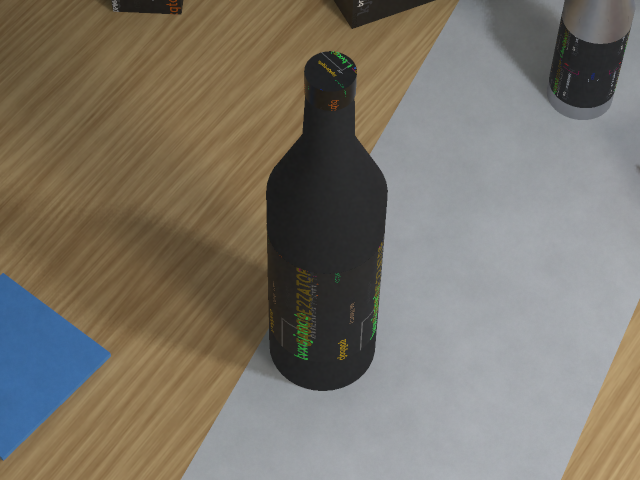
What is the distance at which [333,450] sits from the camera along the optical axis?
3.718ft

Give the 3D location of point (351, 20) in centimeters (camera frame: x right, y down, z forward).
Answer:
(2.6, -17.9, 134.5)

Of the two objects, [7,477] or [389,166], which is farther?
[389,166]

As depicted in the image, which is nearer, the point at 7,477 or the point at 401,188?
the point at 7,477

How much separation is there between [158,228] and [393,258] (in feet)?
0.583

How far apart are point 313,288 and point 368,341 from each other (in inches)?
3.93

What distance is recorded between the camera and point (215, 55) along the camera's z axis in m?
1.334

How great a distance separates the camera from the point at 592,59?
1242 millimetres

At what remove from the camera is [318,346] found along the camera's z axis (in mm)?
1109

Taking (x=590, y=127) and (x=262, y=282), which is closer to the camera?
(x=262, y=282)

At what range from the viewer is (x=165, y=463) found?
1126 mm

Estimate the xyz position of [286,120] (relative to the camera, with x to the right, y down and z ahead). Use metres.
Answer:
(-0.026, -0.094, 1.297)

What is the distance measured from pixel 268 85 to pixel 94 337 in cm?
26.5

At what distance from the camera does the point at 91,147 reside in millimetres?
1279

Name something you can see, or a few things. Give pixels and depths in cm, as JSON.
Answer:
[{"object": "bottle", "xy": [325, 238], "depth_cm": 100.5}]

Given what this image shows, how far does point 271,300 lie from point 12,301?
0.209 metres

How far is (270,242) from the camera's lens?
104.9cm

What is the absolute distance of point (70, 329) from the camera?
1180mm
